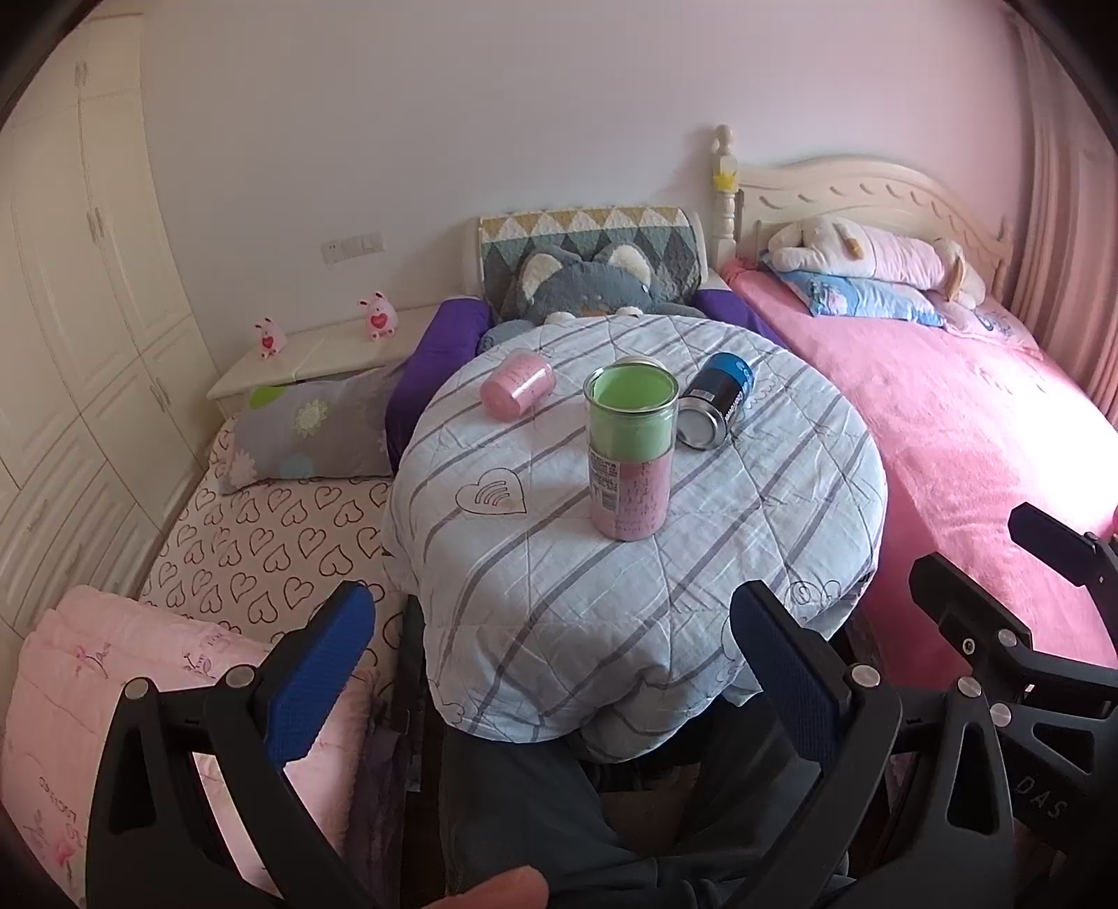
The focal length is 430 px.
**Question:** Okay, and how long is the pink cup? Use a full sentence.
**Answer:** The actual length of the pink cup is close to 3.4 inches.

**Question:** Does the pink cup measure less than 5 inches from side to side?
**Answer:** yes

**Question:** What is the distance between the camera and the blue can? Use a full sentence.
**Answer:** The blue can lies at roughly 15.7 inches from the camera.

